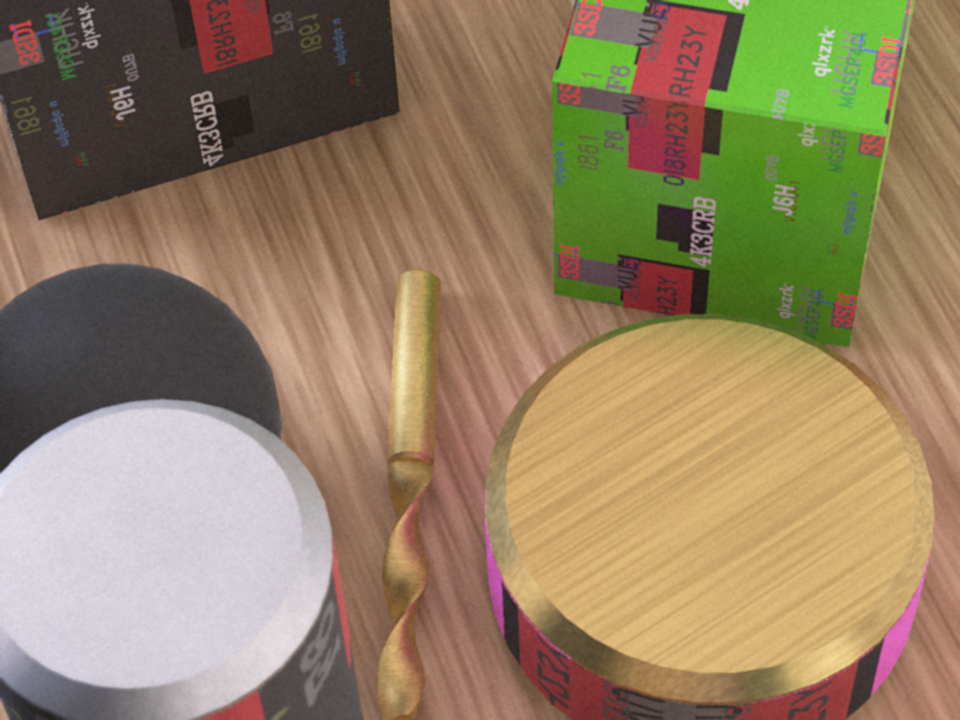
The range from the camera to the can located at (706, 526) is 0.458 m.
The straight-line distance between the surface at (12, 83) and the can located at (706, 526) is 0.171 m.
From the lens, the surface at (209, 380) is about 0.455 m away.
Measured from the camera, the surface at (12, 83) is 0.506 m away.
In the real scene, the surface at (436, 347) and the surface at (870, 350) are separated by 0.092 m, point to point.
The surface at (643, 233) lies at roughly 0.503 m from the camera.
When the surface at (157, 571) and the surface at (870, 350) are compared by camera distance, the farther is the surface at (870, 350).
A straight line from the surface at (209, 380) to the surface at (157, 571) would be 0.114 m long.
